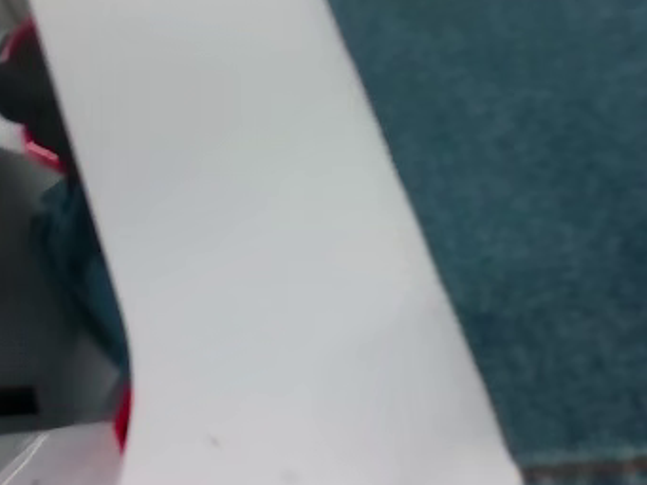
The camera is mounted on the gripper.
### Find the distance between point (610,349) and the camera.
0.21 m.

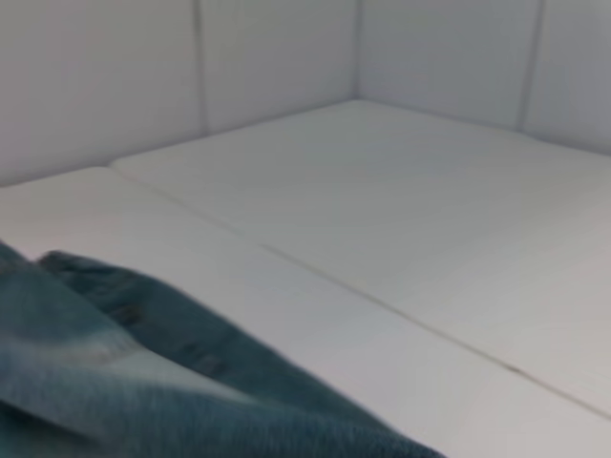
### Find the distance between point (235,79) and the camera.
1.06 m.

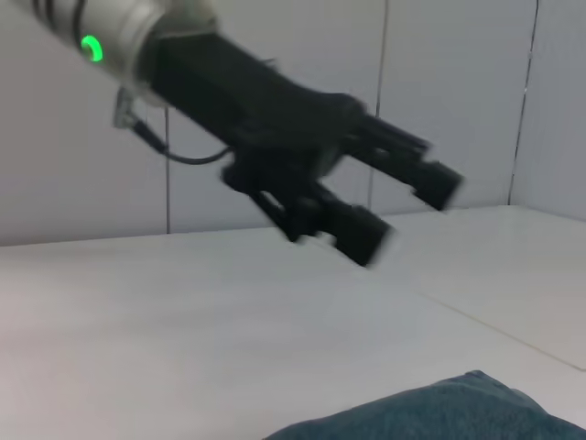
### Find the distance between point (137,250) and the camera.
0.80 m.

